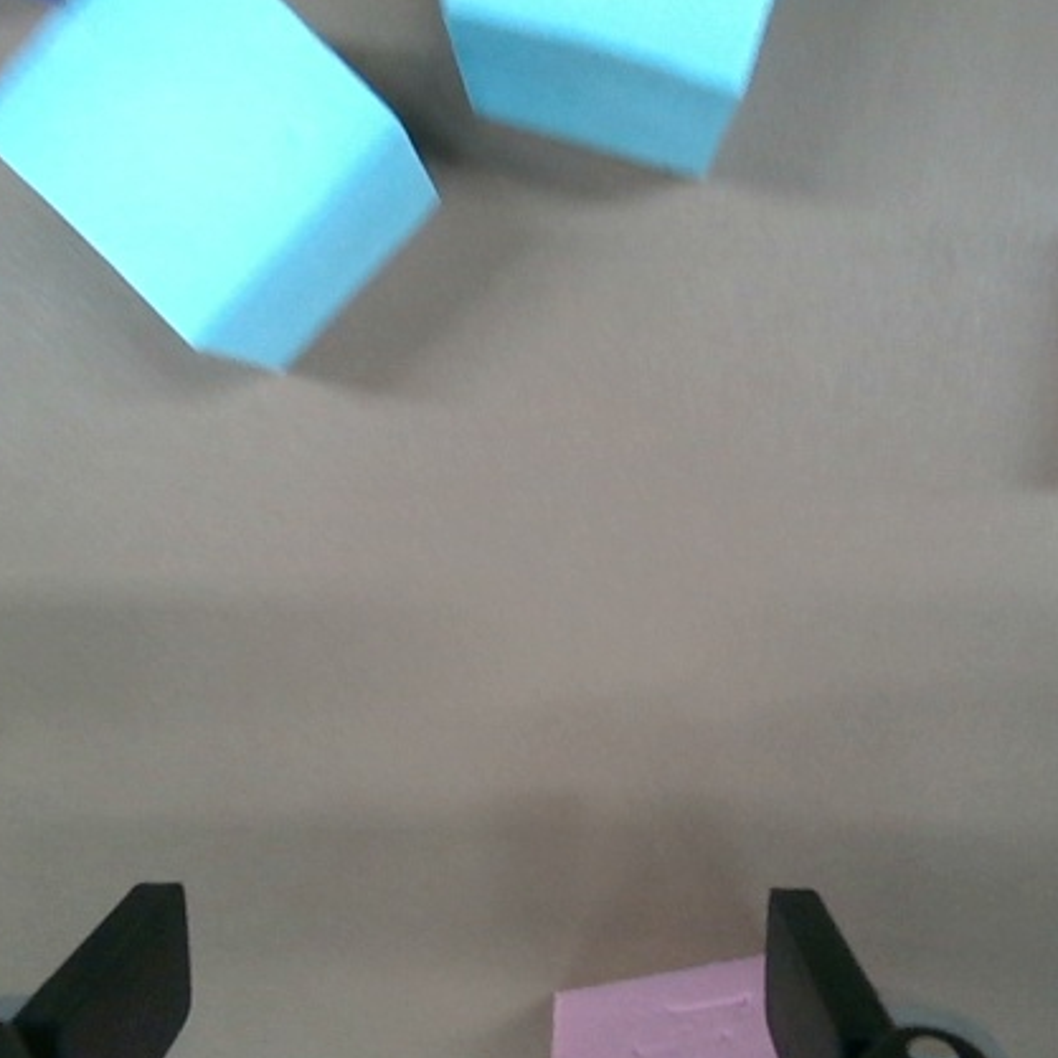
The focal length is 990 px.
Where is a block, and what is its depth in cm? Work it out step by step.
Position in the image: (178, 115)
Edges: (102, 254), (316, 38)
Apparent span = √((316 − 102)² + (254 − 38)²) = 304 px
Physical span ≈ 5.8 cm
Depth = focal length × physical span / apparent span = 990 × 5.8 / 304 = 18.9 cm
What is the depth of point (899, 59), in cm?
23.5
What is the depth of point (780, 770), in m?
0.256
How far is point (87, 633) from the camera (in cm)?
25.9
